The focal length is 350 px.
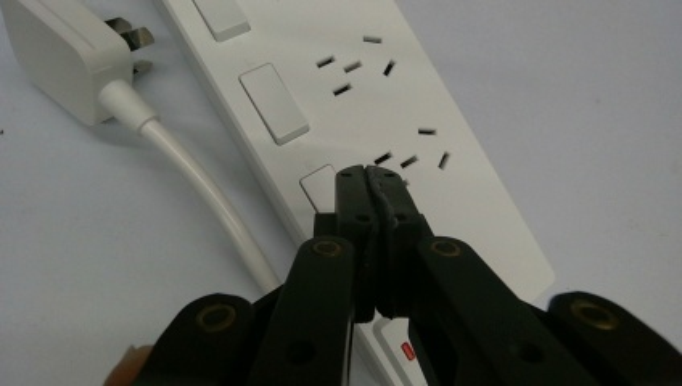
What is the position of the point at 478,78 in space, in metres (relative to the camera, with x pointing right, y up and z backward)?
(0.072, 0.061, -0.182)

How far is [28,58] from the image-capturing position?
119 millimetres

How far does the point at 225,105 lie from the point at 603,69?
0.709ft

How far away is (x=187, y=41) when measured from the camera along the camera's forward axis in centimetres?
12.7

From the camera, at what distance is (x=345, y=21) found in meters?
0.142

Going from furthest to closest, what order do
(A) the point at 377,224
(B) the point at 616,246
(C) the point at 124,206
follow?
(B) the point at 616,246
(C) the point at 124,206
(A) the point at 377,224

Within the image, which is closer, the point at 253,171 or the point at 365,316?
the point at 365,316

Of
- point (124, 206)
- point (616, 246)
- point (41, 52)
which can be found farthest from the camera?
point (616, 246)

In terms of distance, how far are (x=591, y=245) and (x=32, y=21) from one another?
250 millimetres

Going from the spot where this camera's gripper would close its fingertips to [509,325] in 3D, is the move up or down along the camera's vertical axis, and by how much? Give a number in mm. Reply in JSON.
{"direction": "down", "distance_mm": 19}

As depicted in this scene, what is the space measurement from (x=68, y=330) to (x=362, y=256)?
0.381 ft

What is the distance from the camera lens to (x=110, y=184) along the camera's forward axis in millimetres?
134

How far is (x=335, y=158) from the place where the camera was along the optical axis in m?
0.132

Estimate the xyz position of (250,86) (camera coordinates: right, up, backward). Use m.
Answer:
(-0.033, 0.039, -0.128)

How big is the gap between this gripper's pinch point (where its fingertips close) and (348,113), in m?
0.042

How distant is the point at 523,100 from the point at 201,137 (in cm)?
16.4

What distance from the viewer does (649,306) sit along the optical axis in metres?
0.185

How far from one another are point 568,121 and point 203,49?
0.189m

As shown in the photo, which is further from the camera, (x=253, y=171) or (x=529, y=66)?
(x=529, y=66)

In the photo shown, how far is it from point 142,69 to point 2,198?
0.068 m

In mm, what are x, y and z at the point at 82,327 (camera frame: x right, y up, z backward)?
(-93, -48, -124)

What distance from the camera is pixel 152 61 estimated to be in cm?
14.5

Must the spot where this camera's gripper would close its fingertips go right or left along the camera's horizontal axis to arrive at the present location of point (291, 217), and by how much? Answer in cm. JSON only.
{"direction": "left", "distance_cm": 2.7}

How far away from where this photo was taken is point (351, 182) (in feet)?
0.306

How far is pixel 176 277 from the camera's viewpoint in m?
0.134

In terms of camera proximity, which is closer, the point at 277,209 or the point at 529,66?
the point at 277,209

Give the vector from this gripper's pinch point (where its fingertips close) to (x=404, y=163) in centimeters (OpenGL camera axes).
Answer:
(1.5, 1.4, -2.8)
